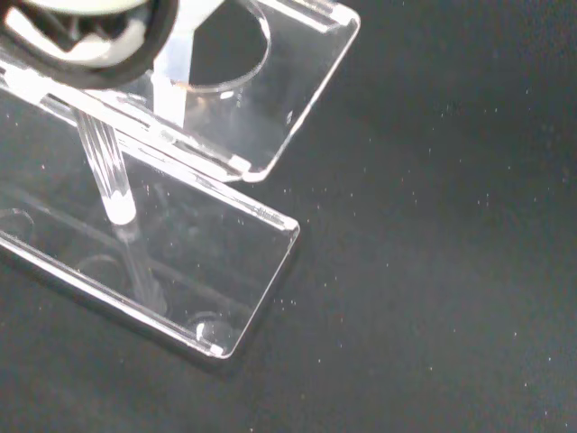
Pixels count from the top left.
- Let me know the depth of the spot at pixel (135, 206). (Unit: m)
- 0.338 metres
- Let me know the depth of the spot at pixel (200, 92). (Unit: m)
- 0.163 metres
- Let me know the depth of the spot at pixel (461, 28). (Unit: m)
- 0.447 metres
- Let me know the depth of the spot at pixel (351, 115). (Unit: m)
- 0.393 metres
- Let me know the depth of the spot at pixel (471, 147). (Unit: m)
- 0.392 metres
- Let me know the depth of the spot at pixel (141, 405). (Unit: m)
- 0.288 metres
